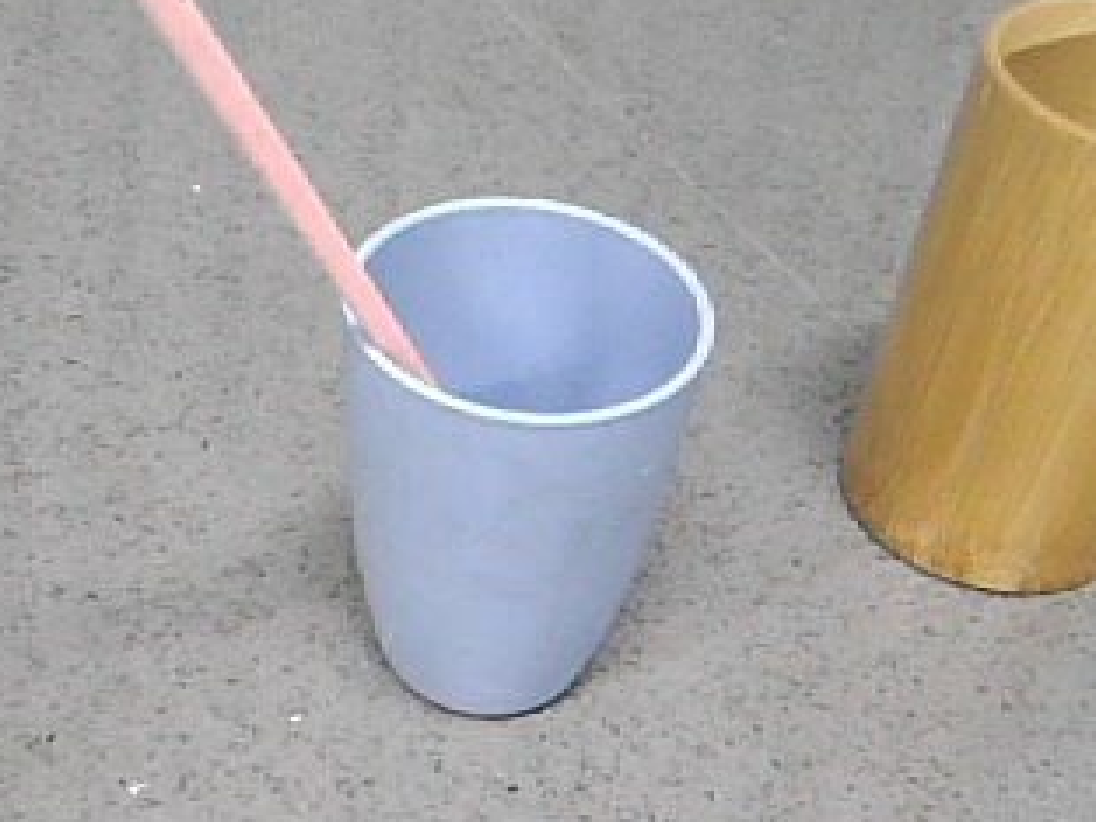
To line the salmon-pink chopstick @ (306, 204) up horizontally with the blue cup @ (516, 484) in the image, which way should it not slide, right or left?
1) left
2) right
1) left
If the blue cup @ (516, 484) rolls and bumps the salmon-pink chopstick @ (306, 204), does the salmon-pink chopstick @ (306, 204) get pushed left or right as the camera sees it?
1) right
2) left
2) left
